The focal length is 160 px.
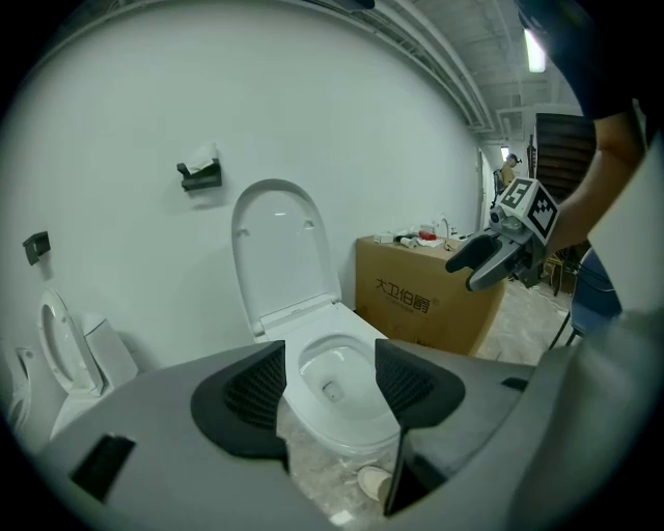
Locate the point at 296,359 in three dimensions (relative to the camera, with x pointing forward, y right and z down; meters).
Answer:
(0.439, -0.107, 0.289)

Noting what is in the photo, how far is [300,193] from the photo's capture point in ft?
1.956

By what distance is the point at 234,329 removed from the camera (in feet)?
2.577

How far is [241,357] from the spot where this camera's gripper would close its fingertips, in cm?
7.0

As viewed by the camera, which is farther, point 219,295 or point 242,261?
point 219,295

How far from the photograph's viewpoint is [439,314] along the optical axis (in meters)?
0.615

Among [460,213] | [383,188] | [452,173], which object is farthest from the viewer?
[460,213]

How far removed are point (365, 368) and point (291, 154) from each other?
1039 millimetres

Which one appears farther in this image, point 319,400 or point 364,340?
point 364,340

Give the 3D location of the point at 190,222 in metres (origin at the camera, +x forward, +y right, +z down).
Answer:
(0.550, -0.626, -0.195)

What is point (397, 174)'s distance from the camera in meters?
1.083

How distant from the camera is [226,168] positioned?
0.567 meters

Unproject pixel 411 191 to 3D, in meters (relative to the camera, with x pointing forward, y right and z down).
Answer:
(1.216, 0.705, -0.658)

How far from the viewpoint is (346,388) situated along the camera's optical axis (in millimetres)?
578

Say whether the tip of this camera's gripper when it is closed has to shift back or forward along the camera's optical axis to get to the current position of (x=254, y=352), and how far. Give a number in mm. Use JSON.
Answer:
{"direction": "back", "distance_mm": 40}

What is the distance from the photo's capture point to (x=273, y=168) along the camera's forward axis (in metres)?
0.669

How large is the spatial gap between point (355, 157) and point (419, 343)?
115.5cm

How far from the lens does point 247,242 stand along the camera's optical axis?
514 mm

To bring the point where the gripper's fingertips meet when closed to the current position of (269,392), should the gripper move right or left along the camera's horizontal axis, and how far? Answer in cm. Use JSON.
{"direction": "left", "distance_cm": 4.1}

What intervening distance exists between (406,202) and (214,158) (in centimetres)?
134.2

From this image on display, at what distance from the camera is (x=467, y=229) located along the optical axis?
239.2 cm

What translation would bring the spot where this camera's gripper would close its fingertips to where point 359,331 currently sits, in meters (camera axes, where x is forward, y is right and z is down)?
(0.427, 0.095, 0.182)

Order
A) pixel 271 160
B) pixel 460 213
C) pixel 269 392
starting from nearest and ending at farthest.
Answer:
pixel 269 392 → pixel 271 160 → pixel 460 213

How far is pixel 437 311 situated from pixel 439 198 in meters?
1.540

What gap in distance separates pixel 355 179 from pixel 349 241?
0.395 meters

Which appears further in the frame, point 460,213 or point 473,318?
point 460,213

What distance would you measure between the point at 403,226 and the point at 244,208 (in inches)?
48.05
